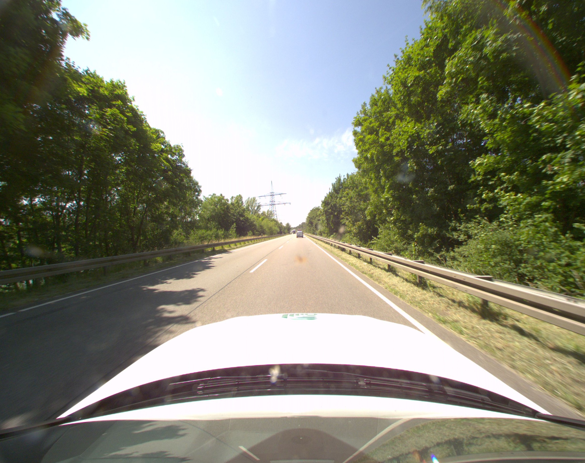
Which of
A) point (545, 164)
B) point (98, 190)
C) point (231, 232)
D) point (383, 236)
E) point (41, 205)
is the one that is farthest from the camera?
point (231, 232)

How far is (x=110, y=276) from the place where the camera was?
7760 millimetres

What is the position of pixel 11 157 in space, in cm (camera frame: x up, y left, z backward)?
(207, 828, -636)

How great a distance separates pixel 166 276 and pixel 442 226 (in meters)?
12.0

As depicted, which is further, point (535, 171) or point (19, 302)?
point (535, 171)

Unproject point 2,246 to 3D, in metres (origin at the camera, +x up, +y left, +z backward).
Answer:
(-0.54, 9.89, -7.36)

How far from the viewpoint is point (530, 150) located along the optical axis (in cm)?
632

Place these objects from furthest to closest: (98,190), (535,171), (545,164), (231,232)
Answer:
1. (231,232)
2. (98,190)
3. (535,171)
4. (545,164)

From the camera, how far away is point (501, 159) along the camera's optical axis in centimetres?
697

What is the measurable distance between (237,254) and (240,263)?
4.76 m

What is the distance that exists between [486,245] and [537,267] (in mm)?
1465

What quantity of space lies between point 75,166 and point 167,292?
6024 mm

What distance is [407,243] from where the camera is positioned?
15.2 meters

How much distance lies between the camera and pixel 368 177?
53.0ft

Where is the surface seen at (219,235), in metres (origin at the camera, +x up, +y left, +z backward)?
(-0.77, 10.93, -31.22)

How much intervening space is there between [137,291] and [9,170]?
16.8 feet

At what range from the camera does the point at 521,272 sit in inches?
242

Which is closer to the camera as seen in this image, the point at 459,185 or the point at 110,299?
the point at 110,299

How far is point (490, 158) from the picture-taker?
295 inches

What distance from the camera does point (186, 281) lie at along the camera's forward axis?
704 cm

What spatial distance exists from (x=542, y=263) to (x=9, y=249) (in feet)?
52.7

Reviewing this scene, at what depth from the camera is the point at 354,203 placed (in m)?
26.2

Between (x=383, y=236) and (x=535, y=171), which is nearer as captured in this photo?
(x=535, y=171)
